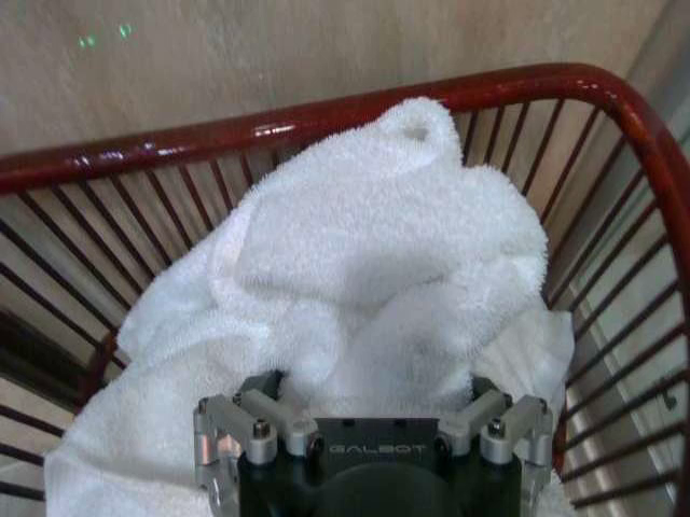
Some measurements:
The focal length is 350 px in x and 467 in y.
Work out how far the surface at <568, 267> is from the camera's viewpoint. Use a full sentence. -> Relative to the camera, the surface at <568, 267> sits at a depth of 12.6 inches.
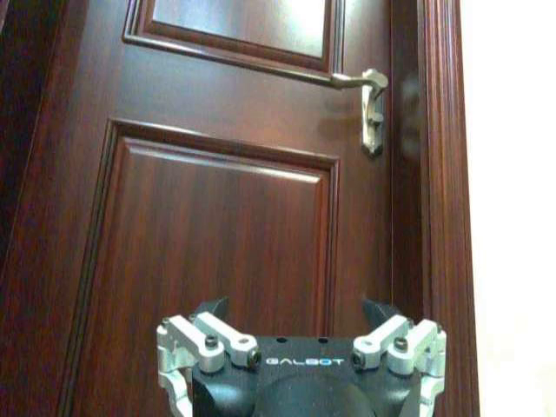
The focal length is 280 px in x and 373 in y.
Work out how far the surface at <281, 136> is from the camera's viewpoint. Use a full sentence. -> Relative to the camera, the surface at <281, 136> sits at a depth of 22.7 inches.
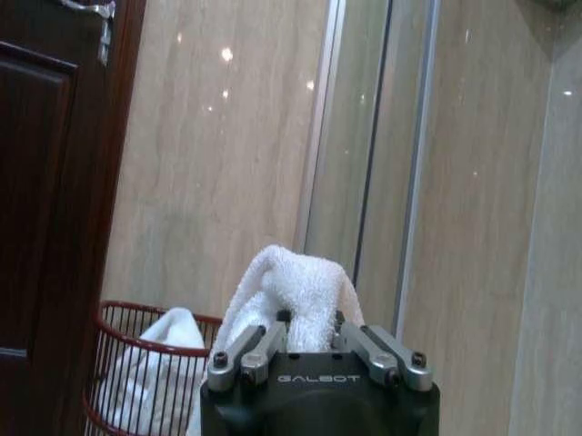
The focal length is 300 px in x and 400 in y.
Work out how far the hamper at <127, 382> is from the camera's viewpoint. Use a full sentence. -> Relative to the camera, the hamper at <127, 382> sits at a depth of 23.4 inches.
